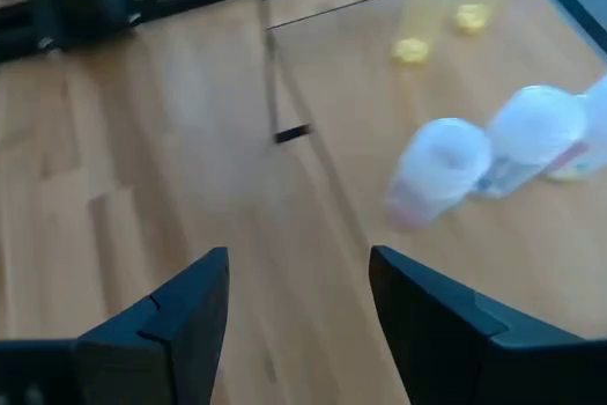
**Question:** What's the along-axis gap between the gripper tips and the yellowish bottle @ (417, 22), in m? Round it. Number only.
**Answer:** 0.15

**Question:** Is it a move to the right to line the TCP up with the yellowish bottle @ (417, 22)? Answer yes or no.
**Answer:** yes

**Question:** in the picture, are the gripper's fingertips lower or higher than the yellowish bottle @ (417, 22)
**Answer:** lower

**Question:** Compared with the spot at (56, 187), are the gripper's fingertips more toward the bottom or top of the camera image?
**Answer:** bottom

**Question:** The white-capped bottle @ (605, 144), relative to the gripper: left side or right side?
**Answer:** right

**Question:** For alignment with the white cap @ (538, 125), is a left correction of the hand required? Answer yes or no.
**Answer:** no

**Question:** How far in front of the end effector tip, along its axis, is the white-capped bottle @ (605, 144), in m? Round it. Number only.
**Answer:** 0.08

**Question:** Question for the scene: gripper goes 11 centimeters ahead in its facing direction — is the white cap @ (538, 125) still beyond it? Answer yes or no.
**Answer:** no

